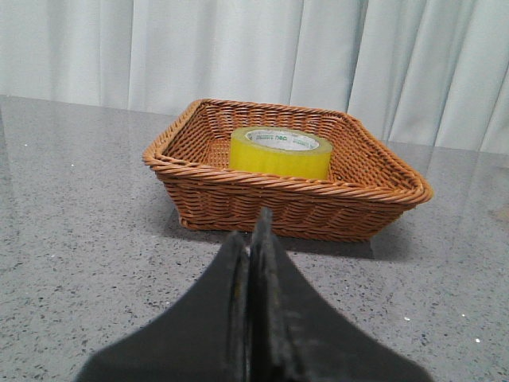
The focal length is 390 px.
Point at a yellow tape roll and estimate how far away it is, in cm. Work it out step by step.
Pixel: (281, 151)
Endpoints: (230, 145), (329, 157)
Apparent size = sqrt((329 - 230)^2 + (157 - 145)^2) = 100 px
True size ≈ 10.4 cm
Distance = focal length * true size / apparent size = 390 * 10.4 / 100 = 40.6 cm
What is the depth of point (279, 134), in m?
0.47
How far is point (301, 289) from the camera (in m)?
0.08
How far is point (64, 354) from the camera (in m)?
0.21
